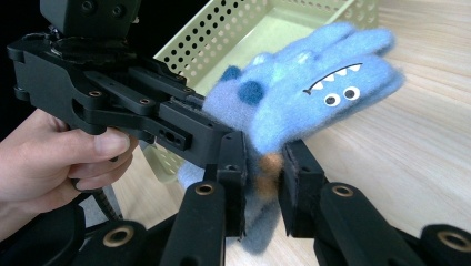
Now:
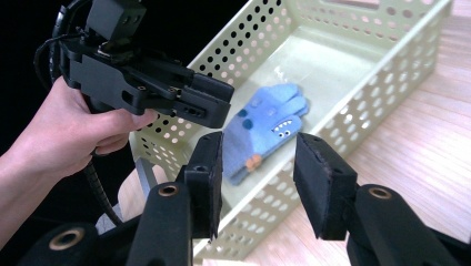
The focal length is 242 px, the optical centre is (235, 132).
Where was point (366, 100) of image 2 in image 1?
hidden
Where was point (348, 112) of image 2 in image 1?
hidden
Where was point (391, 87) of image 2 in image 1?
hidden
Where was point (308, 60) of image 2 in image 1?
[280, 35]
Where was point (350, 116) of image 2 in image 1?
hidden
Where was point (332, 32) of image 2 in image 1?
[301, 11]
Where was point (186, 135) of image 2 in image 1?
hidden
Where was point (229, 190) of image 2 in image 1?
hidden
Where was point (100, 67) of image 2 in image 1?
moved
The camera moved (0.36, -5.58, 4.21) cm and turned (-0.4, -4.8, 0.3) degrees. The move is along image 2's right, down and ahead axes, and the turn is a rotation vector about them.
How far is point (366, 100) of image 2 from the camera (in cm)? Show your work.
Same point in image 1: hidden, so can't triangulate
Depth ≈ 18.5 cm
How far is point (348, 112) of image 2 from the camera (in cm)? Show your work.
Same point in image 1: hidden, so can't triangulate
Depth ≈ 17.9 cm
